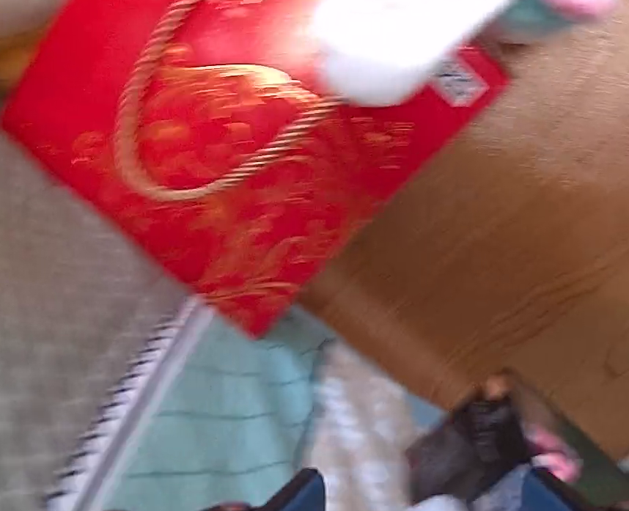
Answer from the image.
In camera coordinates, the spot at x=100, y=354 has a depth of 0.209 m.
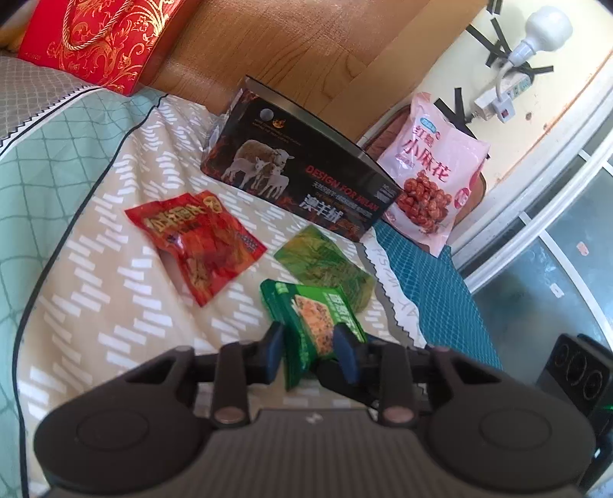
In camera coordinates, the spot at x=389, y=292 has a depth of 0.302 m.
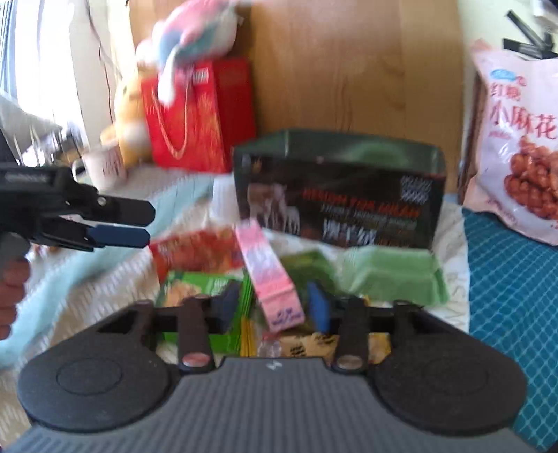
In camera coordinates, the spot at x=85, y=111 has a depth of 0.587 m.
